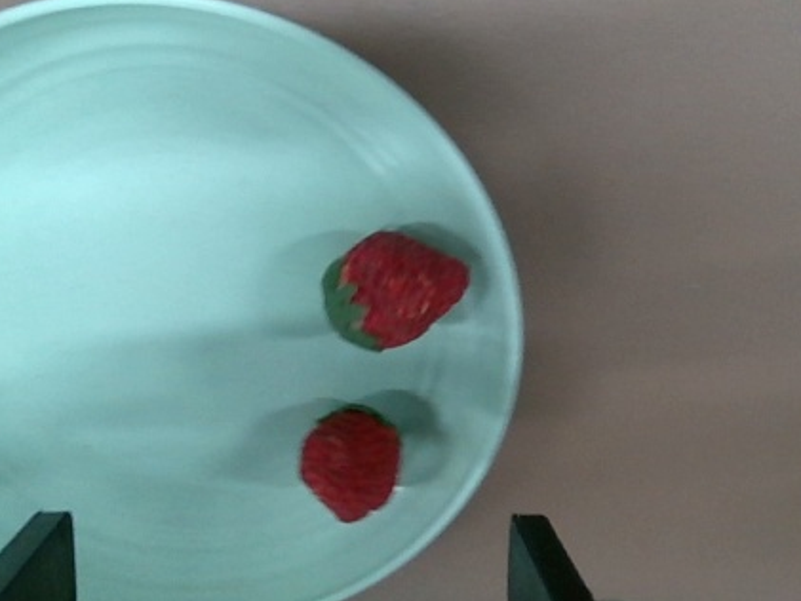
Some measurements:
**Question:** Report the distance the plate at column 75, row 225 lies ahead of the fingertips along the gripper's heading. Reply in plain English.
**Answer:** Around 2.2 in to go.

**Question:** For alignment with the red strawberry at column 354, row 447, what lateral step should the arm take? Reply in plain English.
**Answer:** From here, 0.6 in to the right.

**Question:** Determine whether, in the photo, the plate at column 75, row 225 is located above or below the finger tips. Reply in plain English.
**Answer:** The plate at column 75, row 225 appears above the finger tips in the photo.

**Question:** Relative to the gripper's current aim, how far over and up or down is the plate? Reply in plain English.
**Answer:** Just 2.7 in to the left and 2.6 in up.

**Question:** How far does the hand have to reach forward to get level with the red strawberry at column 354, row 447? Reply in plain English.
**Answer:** Looks like 2.3 in.

